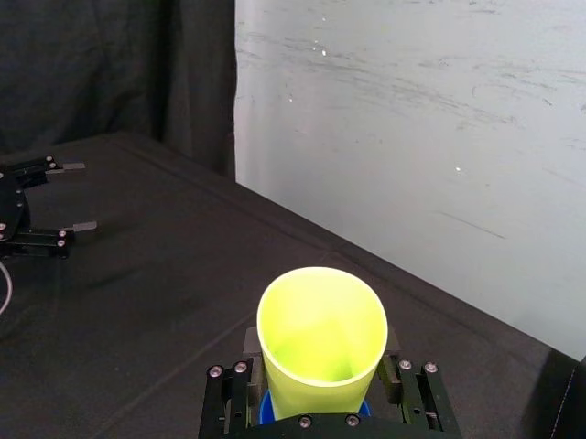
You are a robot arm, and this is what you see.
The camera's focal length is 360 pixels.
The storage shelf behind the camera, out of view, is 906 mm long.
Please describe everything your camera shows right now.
A bright yellow-green cup sits between the black jaws of the gripper at the bottom of the view, with a bit of something blue showing beneath it. The surface is covered in dark cloth, with a scuffed pale panel on the right and a dark curtain at the back. Another black gripper reaches in from the left edge.
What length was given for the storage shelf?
906 mm
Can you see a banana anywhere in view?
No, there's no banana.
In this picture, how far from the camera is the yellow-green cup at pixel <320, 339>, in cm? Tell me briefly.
It's roughly 18.8 centimeters from the lens.
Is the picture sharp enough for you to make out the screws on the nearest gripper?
Yes, the screws are visible.
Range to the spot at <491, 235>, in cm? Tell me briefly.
Close to 60.7 centimeters.
